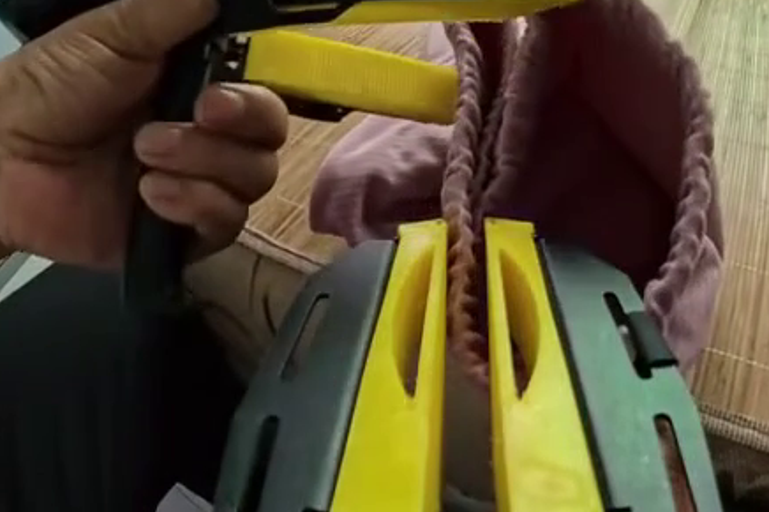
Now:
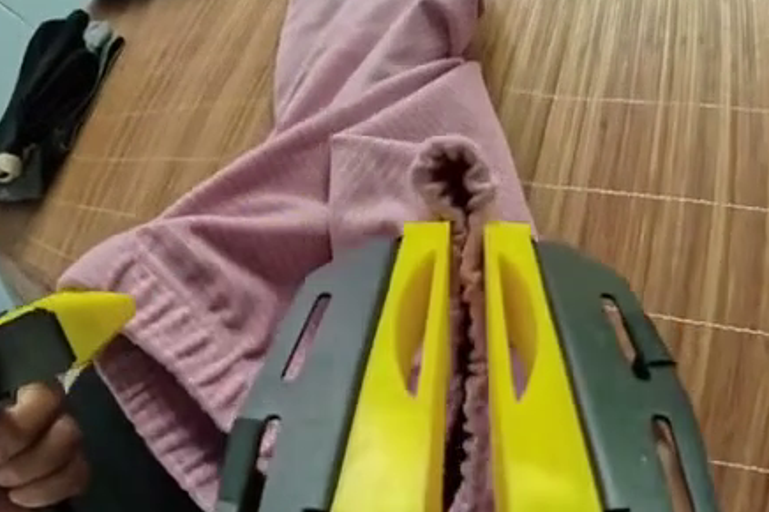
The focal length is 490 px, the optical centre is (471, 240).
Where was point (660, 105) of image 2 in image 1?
[763, 153]
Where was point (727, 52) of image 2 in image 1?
out of view
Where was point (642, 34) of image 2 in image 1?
[748, 110]
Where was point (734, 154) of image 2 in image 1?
out of view
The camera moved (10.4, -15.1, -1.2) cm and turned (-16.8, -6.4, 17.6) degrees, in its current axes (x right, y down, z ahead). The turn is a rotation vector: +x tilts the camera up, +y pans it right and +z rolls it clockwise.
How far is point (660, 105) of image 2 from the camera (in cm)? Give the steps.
Match in image 1: (763, 153)
Lens distortion: too large to triangulate
Estimated depth ~ 29.6 cm
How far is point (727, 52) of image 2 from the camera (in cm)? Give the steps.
Match in image 1: out of view, so can't triangulate
Estimated depth ~ 29.2 cm
